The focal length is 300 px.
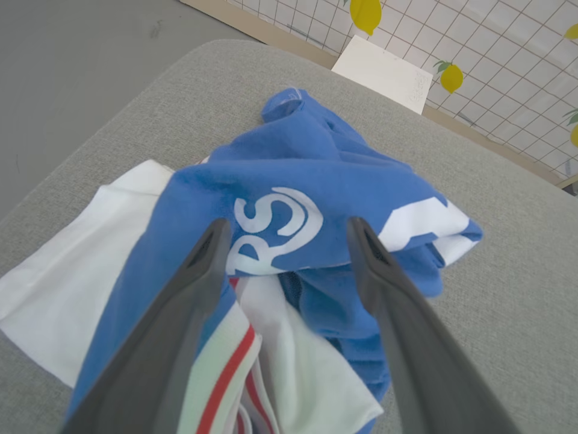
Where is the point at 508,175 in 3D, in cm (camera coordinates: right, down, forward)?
(21.6, -4.1, 29.1)

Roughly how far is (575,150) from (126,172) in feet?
3.194

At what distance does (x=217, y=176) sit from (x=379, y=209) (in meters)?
0.070

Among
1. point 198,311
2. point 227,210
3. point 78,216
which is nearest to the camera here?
point 198,311

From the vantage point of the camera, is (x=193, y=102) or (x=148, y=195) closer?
(x=148, y=195)

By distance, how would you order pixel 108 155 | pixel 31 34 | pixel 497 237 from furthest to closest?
pixel 31 34 > pixel 497 237 > pixel 108 155

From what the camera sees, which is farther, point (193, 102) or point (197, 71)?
point (197, 71)

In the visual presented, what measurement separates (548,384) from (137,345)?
0.255 meters

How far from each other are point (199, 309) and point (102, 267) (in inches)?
5.10

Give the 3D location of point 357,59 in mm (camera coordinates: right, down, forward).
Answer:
(161, -367, 674)

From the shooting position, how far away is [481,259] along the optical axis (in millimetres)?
225

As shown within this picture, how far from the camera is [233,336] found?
0.363 ft

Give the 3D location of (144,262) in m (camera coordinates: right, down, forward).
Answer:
(-0.055, 0.017, 0.110)

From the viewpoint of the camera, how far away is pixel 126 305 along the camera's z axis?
4.19 inches

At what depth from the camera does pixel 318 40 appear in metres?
0.754

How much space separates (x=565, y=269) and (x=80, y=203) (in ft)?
1.239

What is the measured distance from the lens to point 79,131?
60.6cm

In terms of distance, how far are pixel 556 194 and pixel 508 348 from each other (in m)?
0.195

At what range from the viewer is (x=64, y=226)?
0.183 m

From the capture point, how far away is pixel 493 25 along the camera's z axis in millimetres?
582

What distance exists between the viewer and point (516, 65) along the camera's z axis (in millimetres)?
622

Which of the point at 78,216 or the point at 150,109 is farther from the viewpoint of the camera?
the point at 150,109

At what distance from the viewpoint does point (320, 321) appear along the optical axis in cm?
13.7
